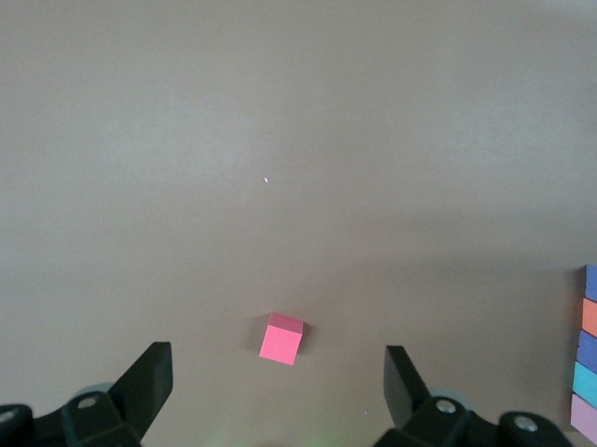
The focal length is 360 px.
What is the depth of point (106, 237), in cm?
65.3
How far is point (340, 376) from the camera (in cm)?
68.4
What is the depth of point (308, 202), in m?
0.634
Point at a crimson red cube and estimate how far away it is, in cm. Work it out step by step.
Location: (281, 339)
Edge pixels: (276, 360), (288, 316)
Apparent size = √((288 − 276)² + (360 − 316)²) = 46 px
Real size ≈ 7.8 cm
Depth = focal length × real size / apparent size = 360 × 7.8 / 46 = 61.0 cm
